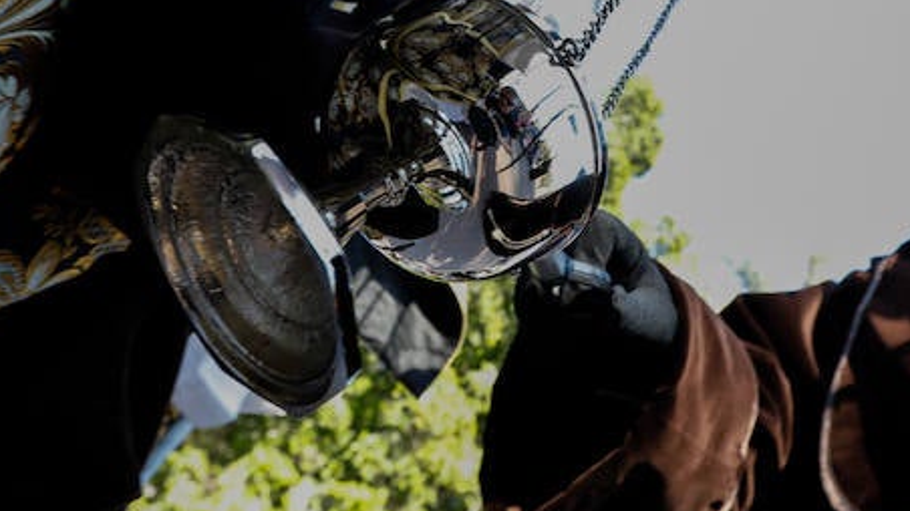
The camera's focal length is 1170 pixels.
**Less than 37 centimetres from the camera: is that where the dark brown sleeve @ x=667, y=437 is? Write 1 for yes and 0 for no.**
0

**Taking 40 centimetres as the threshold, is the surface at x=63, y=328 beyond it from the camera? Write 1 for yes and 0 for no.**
1

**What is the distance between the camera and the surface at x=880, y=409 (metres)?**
0.858 metres

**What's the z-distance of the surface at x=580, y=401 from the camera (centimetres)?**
81.2 centimetres

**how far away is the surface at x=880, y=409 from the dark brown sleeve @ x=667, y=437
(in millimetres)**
180 millimetres

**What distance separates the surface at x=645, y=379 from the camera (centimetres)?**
79.6 centimetres

